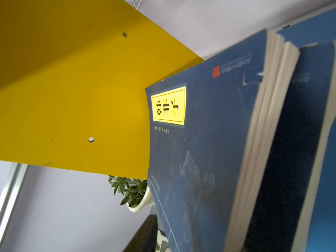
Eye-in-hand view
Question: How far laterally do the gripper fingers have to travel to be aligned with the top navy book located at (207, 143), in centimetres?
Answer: 1.1 centimetres to the right

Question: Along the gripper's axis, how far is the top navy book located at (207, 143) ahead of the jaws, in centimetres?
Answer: approximately 2.0 centimetres

